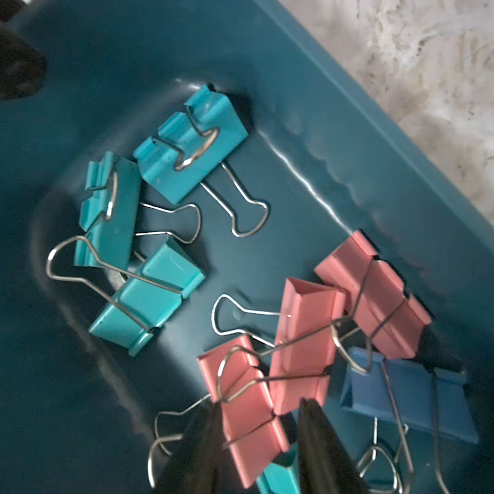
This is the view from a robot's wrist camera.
Kindly provide the distance between the dark teal storage box at (39, 400) and the blue clip at (107, 220).
7.4cm.
Measured side to side, is the pink clip at (345, 265) larger than 5cm? Reply YES or NO.
NO.
The blue clip at (107, 220): how wide?
2.8cm.
